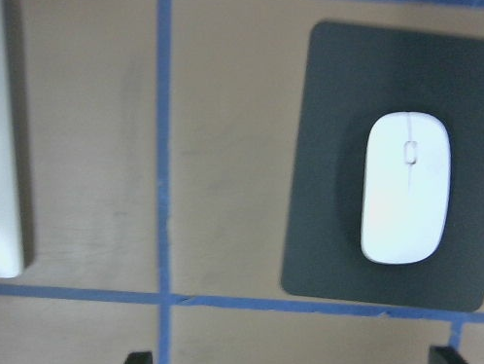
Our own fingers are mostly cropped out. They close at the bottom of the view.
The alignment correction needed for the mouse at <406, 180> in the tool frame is 9.4 cm right and 5.4 cm up.
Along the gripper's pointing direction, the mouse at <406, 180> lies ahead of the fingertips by 16.1 cm.
